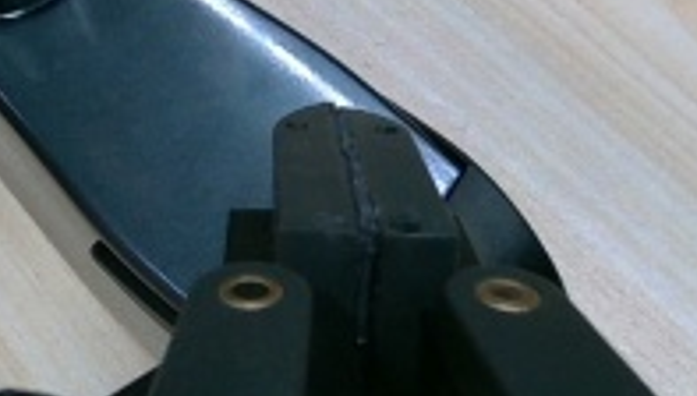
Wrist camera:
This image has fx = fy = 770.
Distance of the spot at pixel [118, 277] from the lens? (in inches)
4.6 inches
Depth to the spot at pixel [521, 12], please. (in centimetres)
15.1 centimetres
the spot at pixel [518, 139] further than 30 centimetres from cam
no
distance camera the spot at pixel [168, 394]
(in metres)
0.058 metres
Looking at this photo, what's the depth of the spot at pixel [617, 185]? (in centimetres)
13.8 centimetres
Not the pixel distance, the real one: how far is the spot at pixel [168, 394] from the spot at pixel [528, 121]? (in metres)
0.099 metres
